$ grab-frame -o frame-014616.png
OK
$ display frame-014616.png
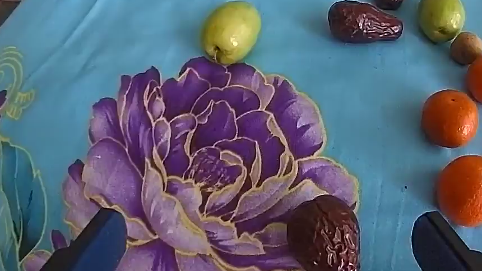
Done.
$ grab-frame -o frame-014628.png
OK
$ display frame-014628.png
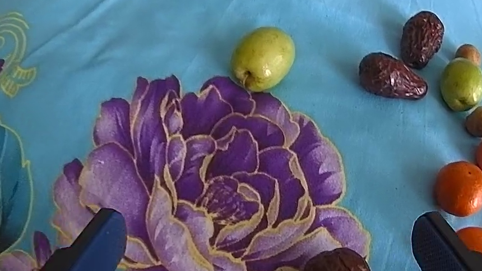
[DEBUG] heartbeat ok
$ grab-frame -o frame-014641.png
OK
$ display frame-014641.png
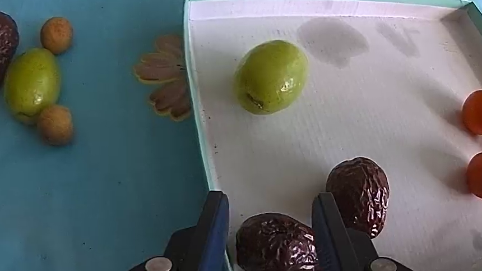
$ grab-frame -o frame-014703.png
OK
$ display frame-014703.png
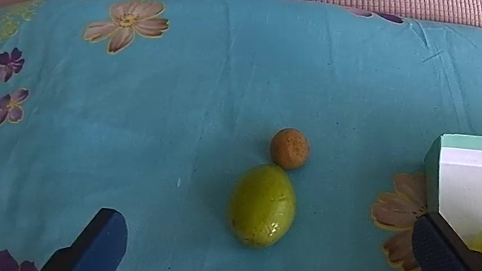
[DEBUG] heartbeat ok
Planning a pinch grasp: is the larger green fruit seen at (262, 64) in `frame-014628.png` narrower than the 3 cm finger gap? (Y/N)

N

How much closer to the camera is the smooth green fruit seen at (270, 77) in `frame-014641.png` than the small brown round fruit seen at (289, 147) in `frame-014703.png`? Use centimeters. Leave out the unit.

2.8

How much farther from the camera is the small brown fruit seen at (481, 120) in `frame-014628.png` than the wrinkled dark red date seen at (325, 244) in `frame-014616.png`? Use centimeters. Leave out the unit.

7.9

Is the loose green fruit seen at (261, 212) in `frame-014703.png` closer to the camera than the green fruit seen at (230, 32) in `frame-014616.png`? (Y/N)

Y

